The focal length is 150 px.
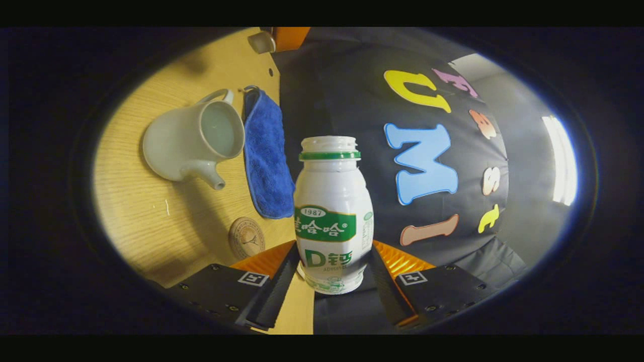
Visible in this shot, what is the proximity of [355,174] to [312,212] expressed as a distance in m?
0.04

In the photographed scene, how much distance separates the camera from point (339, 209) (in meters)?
0.09

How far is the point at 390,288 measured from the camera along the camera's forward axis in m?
0.07

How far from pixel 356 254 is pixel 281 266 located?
0.06m

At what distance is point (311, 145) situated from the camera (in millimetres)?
95

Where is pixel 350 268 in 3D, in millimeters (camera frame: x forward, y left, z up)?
(109, -23, -70)

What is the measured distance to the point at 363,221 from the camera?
0.10 meters

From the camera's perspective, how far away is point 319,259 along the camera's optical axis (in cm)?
10.5

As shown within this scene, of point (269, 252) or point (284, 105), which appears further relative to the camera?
point (284, 105)

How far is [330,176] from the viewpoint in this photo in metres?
0.09

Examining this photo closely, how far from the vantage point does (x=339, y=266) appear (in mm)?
105

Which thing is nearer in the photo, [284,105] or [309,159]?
[309,159]

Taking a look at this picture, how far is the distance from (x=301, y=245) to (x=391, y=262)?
70mm

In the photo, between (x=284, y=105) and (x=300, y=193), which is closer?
(x=300, y=193)

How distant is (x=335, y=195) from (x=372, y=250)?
0.240 feet

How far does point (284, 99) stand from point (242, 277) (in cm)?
60.1

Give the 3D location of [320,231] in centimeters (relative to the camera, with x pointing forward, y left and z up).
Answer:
(9.7, 0.1, -2.8)

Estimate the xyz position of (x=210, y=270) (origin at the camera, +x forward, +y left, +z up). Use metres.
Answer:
(0.061, 0.072, -0.056)

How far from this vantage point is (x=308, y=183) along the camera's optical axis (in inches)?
3.81

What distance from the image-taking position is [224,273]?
2.48 inches

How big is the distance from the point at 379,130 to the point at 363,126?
0.188ft
